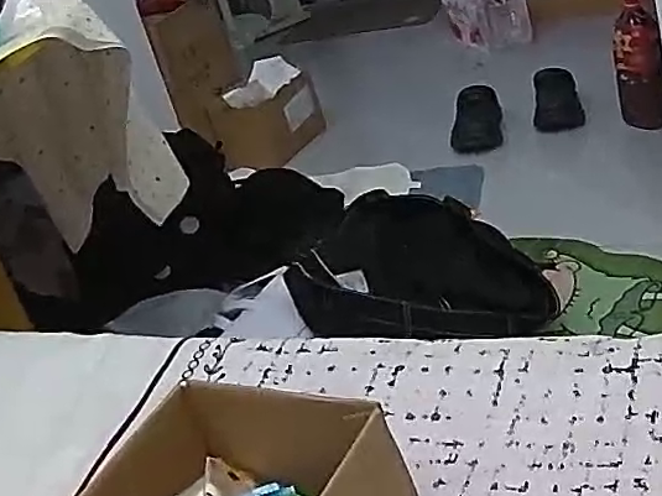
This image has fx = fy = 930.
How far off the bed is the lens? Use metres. about 0.429m
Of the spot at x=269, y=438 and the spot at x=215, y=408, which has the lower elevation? the spot at x=269, y=438
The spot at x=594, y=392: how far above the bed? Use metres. about 0.000m
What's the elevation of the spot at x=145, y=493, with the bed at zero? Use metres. about 0.058m
